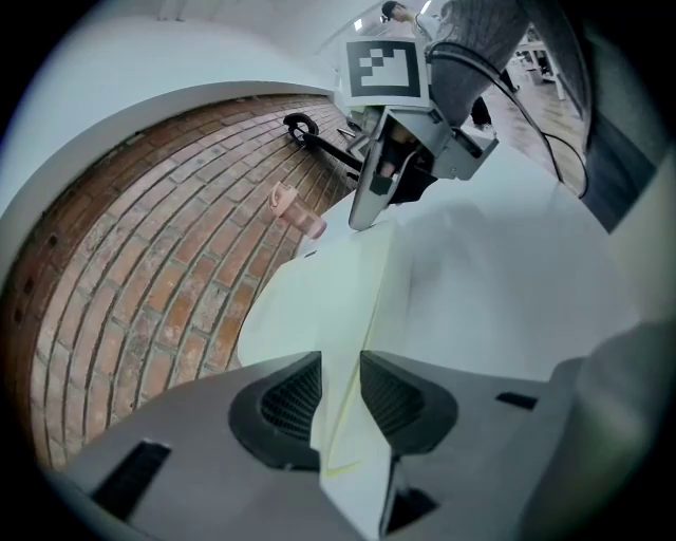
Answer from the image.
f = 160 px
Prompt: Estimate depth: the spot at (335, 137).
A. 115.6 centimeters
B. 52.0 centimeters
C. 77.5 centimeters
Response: A

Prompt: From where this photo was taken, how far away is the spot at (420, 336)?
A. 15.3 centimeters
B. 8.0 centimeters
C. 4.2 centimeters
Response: A

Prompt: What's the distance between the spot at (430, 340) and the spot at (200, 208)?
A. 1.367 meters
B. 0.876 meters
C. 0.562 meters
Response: C

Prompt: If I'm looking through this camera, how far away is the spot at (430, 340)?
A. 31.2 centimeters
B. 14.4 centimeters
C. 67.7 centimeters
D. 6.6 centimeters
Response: B

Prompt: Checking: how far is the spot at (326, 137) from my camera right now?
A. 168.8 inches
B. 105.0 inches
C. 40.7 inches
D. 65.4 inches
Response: C

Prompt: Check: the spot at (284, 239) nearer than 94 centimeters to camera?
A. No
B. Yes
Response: B

